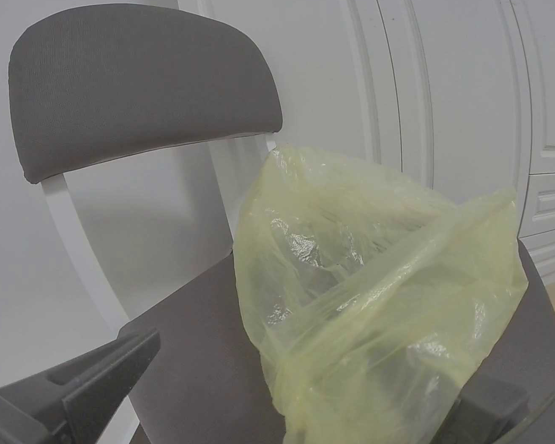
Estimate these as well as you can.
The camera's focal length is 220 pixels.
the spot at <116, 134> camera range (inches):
6.7
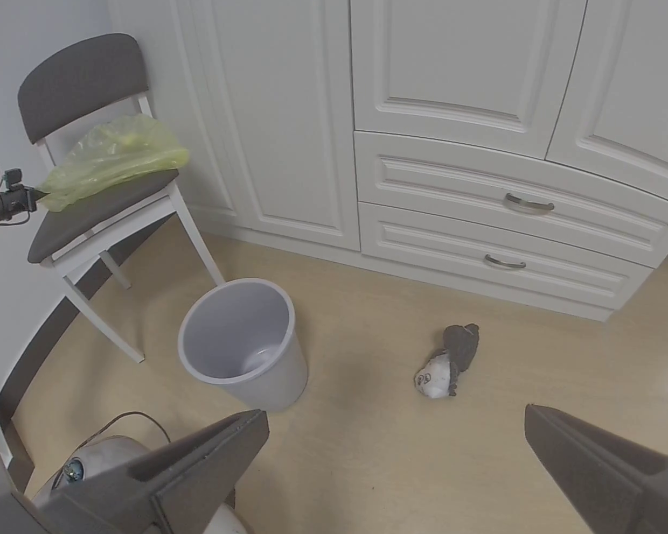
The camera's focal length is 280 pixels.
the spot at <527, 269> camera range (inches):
23.9
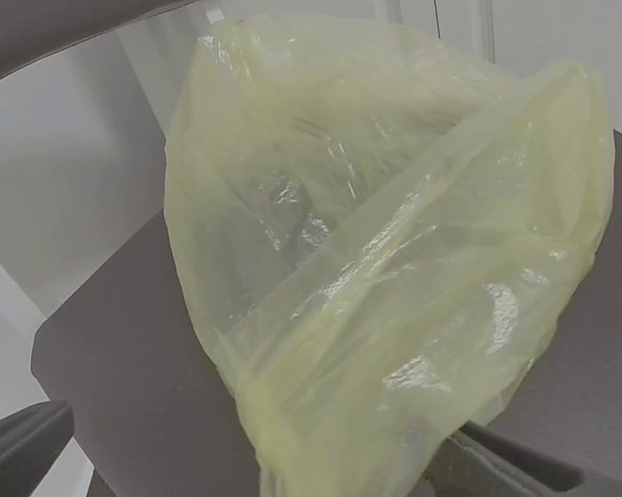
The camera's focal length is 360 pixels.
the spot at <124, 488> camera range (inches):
5.1
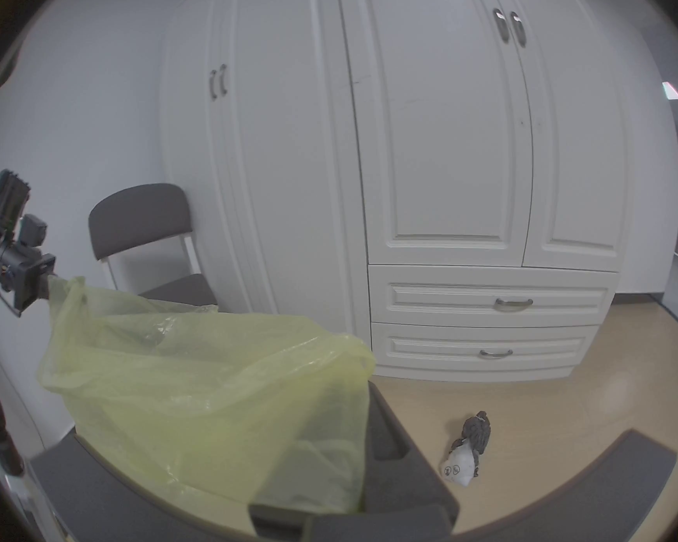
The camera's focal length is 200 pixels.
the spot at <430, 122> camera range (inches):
13.6
